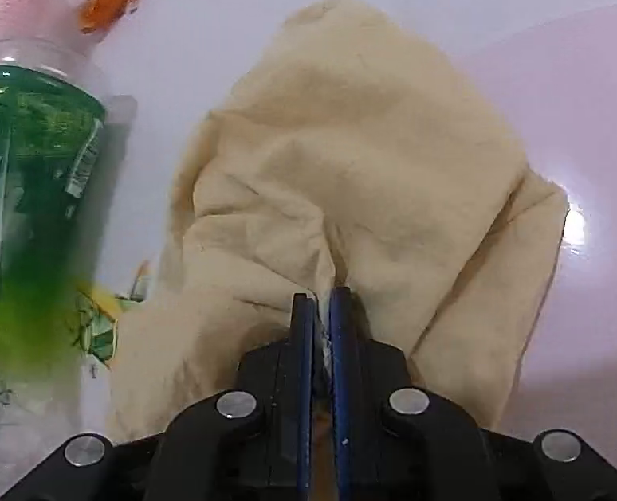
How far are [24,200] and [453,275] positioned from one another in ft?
0.548

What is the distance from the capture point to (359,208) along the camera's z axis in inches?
4.11

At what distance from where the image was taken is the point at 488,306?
3.95 inches

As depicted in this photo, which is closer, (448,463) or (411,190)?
(448,463)

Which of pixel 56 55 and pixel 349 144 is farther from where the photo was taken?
pixel 56 55

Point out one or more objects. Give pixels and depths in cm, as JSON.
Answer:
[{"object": "pink table", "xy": [600, 110], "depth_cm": 10.3}, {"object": "crumpled beige cloth", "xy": [362, 139], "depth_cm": 10.8}, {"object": "bottle", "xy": [9, 237], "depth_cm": 17.3}]

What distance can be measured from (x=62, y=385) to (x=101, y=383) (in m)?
0.025

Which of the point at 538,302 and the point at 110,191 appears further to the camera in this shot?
the point at 110,191

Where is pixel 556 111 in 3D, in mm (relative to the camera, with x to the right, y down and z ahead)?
(63, -34, 110)

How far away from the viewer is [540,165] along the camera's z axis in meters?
0.110

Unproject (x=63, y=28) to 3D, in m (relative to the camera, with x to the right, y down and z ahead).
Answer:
(-0.150, -0.130, 0.248)

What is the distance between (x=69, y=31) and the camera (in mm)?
253

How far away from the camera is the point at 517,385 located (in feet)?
0.340

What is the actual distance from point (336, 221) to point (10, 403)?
6.48 inches

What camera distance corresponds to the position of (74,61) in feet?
0.618

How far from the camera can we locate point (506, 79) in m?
0.118

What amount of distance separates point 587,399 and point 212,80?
6.67 inches

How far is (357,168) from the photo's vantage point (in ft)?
0.342
